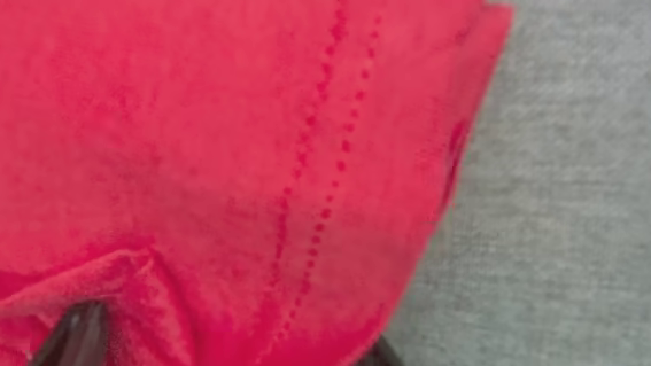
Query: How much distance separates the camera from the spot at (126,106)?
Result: 3.5 inches.
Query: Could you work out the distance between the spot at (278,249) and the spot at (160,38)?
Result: 1.5 inches.
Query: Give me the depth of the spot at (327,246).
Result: 3.3 inches.
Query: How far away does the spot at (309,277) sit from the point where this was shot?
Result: 3.4 inches.
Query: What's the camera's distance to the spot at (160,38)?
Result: 3.5 inches.
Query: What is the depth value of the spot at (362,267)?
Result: 3.3 inches.
